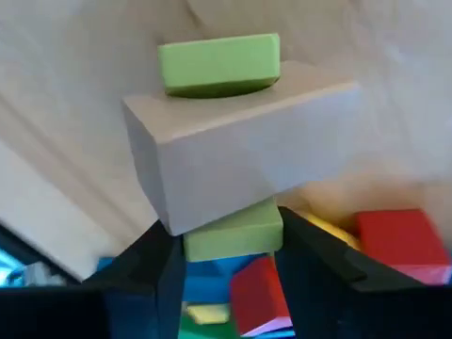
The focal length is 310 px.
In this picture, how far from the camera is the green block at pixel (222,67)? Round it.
3 in
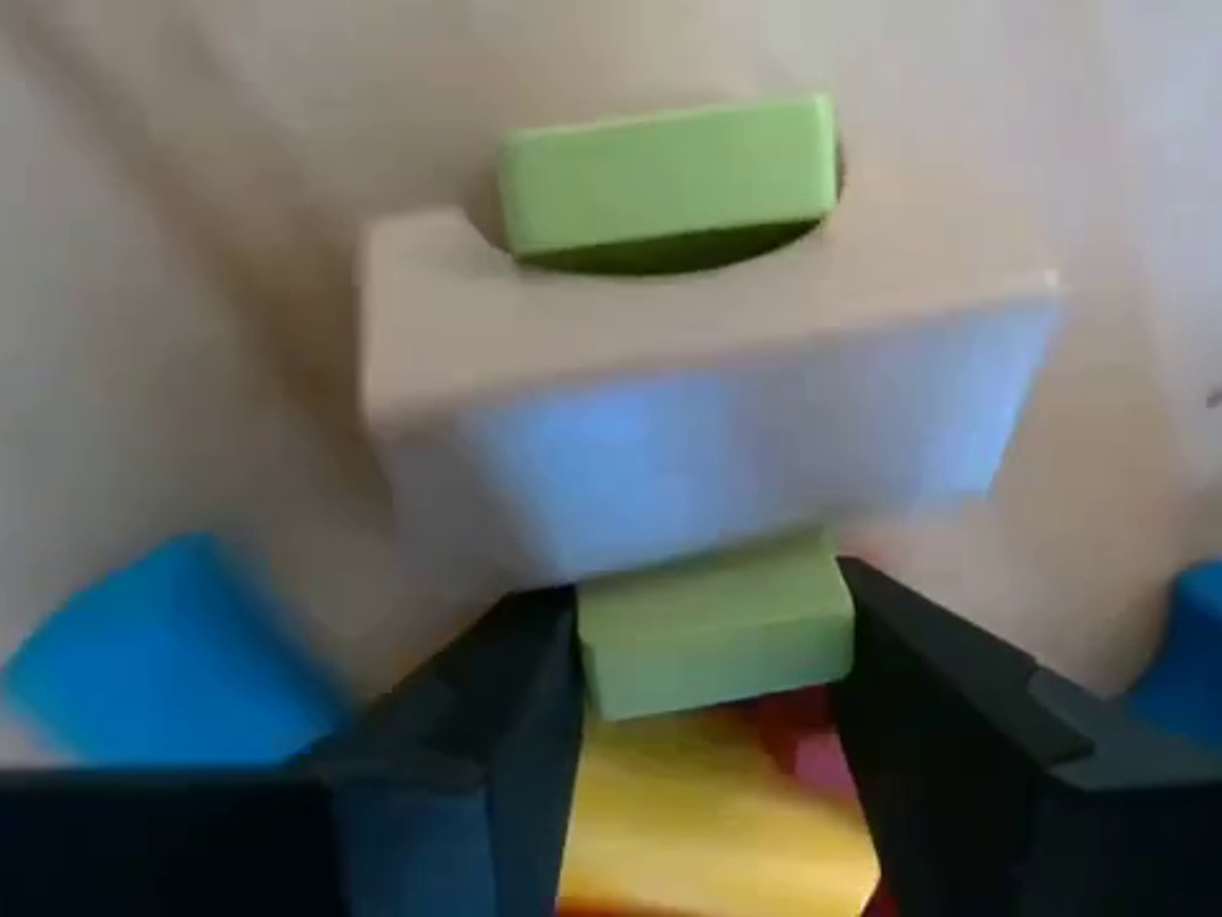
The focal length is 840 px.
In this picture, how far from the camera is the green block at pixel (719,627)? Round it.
3 in
